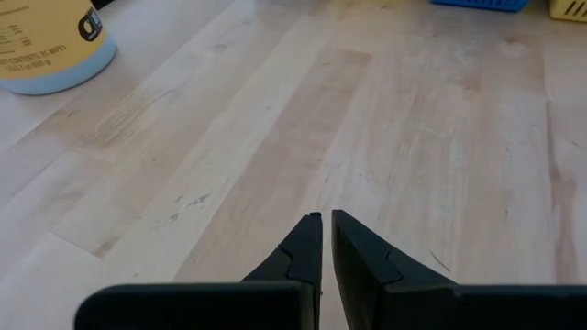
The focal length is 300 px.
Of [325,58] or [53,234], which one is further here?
[325,58]

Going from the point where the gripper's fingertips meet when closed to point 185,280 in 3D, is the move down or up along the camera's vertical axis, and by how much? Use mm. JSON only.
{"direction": "down", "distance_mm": 42}

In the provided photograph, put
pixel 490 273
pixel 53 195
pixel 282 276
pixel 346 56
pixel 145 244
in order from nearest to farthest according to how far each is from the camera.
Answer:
pixel 282 276, pixel 490 273, pixel 145 244, pixel 53 195, pixel 346 56

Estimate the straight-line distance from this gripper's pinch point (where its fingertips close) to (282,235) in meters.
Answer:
0.070

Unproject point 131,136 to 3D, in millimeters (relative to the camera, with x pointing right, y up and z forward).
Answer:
(-129, 25, 232)

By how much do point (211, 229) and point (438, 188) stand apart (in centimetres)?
14.3

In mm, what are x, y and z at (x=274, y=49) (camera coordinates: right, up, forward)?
(-21, 116, 291)

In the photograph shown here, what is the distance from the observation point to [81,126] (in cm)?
24.3

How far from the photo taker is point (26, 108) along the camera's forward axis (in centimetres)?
26.2

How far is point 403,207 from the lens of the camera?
179 millimetres

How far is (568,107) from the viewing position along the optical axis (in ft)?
0.719

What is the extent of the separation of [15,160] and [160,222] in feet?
0.462

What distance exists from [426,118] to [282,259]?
0.193m

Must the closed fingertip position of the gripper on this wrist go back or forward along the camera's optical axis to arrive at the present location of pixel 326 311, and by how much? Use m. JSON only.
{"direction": "forward", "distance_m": 0.039}

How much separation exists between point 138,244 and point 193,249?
0.036 metres

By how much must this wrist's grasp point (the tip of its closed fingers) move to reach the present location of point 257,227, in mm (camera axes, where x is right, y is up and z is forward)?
(-33, -17, 69)

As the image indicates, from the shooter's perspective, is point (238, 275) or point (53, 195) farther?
point (53, 195)

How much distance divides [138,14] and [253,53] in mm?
181

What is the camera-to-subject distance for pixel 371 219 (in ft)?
0.578

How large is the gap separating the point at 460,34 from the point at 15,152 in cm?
40.1

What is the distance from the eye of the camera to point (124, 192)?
200 millimetres

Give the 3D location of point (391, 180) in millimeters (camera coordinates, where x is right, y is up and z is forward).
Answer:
(61, -8, 192)

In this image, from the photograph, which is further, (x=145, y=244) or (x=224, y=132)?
(x=224, y=132)

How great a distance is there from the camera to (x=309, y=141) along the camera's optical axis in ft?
0.709

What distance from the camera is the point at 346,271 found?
0.274ft

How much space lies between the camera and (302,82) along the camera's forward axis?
10.10 inches

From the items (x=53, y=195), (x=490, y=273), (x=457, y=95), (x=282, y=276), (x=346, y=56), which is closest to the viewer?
(x=282, y=276)
